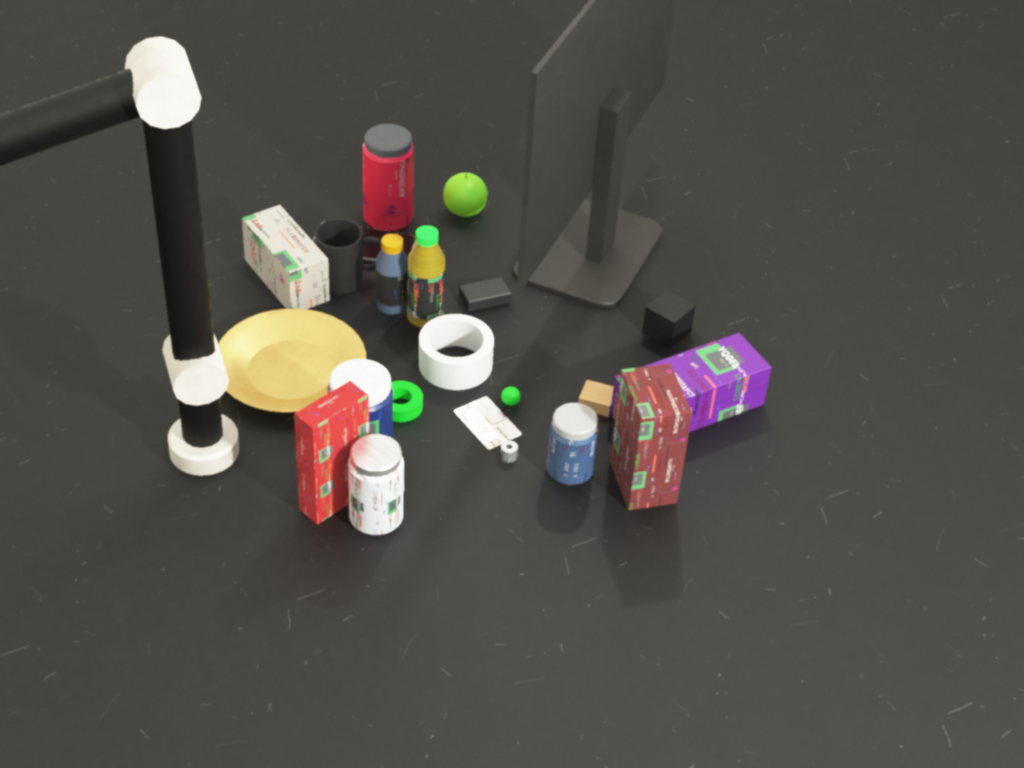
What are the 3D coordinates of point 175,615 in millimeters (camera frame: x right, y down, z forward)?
(-401, 276, 2045)

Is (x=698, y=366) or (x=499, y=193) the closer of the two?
(x=698, y=366)

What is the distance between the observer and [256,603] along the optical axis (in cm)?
206.4

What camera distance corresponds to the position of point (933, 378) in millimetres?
2414

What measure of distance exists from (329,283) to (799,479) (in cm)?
72.8

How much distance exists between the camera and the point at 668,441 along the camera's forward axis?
2.13 metres

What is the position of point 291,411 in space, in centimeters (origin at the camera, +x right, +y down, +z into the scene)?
(-29.2, 3.6, 226.9)

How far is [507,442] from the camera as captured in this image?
88.74 inches

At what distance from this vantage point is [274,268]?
2433mm

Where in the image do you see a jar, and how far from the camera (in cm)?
(572, 444), 217.3 cm

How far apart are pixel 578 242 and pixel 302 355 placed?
1.549 ft

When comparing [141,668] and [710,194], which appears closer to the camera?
[141,668]

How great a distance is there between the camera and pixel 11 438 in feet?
7.35

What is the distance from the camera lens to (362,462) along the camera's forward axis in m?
2.08

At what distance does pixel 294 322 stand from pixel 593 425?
492 millimetres

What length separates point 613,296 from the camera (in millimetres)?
2493

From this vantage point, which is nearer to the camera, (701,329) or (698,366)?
(698,366)

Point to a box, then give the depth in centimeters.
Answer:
(328, 448), 208.6 centimeters

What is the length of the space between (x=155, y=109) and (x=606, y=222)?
852 millimetres
